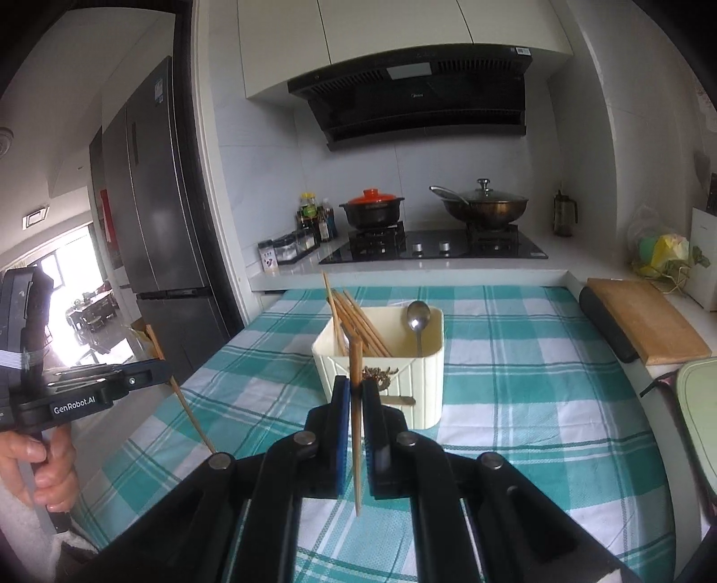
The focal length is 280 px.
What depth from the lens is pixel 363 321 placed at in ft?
1.353

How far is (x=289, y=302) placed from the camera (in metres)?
0.823

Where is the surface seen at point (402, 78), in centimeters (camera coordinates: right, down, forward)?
(18.3, -88.3, 76.0)

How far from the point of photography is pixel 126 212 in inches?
39.23

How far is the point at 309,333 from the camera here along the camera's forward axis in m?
0.631

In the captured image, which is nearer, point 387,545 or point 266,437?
point 387,545

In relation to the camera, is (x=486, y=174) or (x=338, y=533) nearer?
(x=338, y=533)

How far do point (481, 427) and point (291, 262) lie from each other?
2.896 ft

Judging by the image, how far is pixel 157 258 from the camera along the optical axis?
102.9 centimetres

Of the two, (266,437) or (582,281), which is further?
(582,281)

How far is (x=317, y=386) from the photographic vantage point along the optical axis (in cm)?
46.1

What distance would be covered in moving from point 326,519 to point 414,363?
20.7 cm

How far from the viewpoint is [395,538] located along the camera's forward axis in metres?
0.210

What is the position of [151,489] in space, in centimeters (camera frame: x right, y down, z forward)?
(-31.0, 27.3, 26.6)

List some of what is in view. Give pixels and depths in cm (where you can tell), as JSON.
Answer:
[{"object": "teal checked tablecloth", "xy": [537, 403], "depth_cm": 32.2}, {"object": "wooden cutting board", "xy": [645, 323]}, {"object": "cream utensil holder", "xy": [418, 380], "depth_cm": 30.3}, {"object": "metal spoon", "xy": [417, 323], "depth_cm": 39.2}, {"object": "fridge", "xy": [166, 215], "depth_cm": 88.6}]

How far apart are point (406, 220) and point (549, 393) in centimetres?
106.5

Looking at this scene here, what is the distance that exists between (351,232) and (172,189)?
739mm

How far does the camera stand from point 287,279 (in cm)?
90.1
